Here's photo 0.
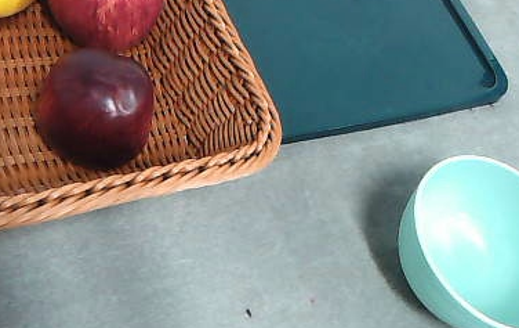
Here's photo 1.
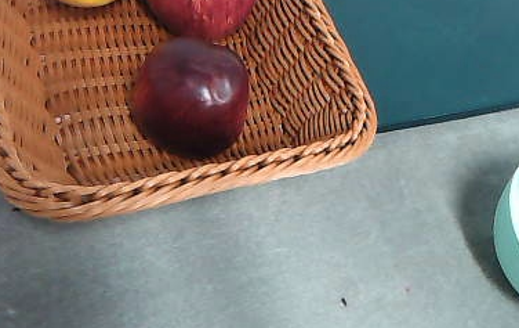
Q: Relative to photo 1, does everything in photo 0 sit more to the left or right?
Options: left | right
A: left
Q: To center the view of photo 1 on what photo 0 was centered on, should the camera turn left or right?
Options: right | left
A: right
